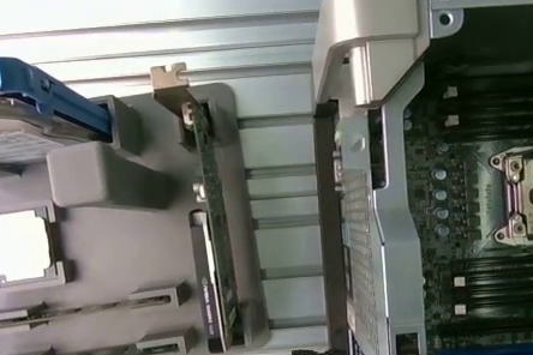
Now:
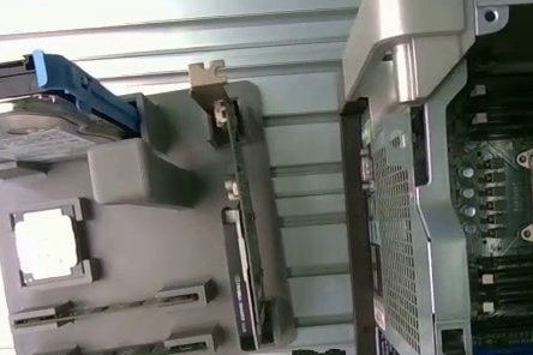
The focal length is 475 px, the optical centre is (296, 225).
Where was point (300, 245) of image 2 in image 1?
[275, 247]
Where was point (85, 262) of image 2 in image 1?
[59, 263]
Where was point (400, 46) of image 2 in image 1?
[356, 49]
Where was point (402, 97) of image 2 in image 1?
[358, 100]
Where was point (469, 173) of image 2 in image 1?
[442, 175]
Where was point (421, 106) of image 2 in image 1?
[379, 109]
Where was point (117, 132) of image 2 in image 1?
[87, 134]
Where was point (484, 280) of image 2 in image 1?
[456, 282]
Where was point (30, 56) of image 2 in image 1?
out of view
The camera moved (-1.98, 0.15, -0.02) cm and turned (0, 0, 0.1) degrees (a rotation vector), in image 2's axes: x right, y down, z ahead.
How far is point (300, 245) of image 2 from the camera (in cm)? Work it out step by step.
Match in image 1: (275, 247)
Lens distortion: small
Without the rotation = (275, 247) rotated by (0, 0, -0.1) degrees = (275, 247)
Disparity in x = 275 - 300 = -25 px
Pixels from centre = 275 - 296 = -21 px
Depth = (focal length * move right - pixels from centre * move ahead) / disparity = (475 * (-1.98) - (-21) * (-0.02)) / (-25) = (-940.5 - 0.42) / (-25) = -940.92 / (-25) = 37.6 cm
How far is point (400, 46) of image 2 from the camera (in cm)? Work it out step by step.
Match in image 1: (356, 49)
Lens distortion: small
Without the rotation = (356, 49) rotated by (0, 0, -0.1) degrees = (356, 49)
Disparity in x = 356 - 400 = -44 px
Pixels from centre = 356 - 296 = 60 px
Depth = (focal length * move right - pixels from centre * move ahead) / disparity = (475 * (-1.98) - 60 * (-0.02)) / (-44) = (-940.5 - (-1.2)) / (-44) = -939.3 / (-44) = 21.3 cm
